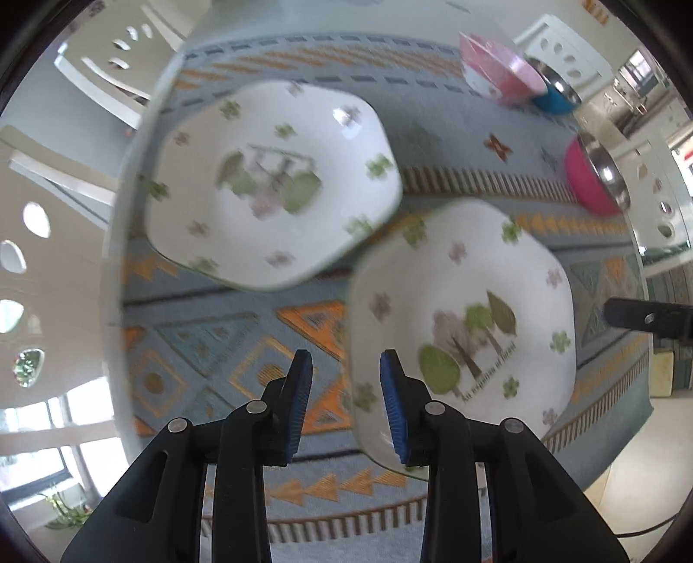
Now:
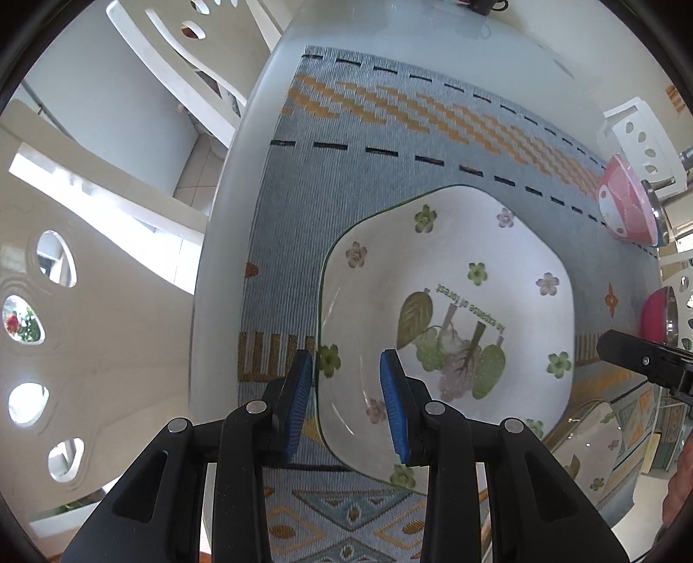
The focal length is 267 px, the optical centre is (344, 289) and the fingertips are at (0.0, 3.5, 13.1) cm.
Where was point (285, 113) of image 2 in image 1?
[169, 96]
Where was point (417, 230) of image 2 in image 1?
[227, 118]
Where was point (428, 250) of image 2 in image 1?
[239, 127]
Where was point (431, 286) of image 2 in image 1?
[242, 145]
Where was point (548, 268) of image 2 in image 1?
[345, 106]
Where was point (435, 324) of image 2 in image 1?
[245, 166]
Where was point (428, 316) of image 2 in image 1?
[240, 163]
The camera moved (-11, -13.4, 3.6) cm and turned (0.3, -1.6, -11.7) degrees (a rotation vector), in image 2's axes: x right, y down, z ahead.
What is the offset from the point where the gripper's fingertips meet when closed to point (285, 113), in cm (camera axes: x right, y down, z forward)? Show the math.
In image 1: (169, 96)
Lens distortion: too large to triangulate
Depth by eye ≈ 18.5 cm
Right of the camera ≈ -4.9 cm
Down from the camera ≈ -14.8 cm
From the fingertips = (right, down, depth) − fingertips = (-4.9, -14.8, 18.5) − (0.0, 3.5, 13.1) = (-4.9, -18.3, 5.4) cm
Would the fingertips close on that exact spot? no
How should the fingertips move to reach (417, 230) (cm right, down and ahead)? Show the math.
In image 1: (227, 118)
Lens distortion: too large to triangulate
Depth by eye ≈ 15.2 cm
Right of the camera ≈ 4.4 cm
Down from the camera ≈ -3.5 cm
From the fingertips = (right, down, depth) − fingertips = (4.4, -3.5, 15.2) − (0.0, 3.5, 13.1) = (4.4, -7.0, 2.1) cm
Would the fingertips close on that exact spot? no
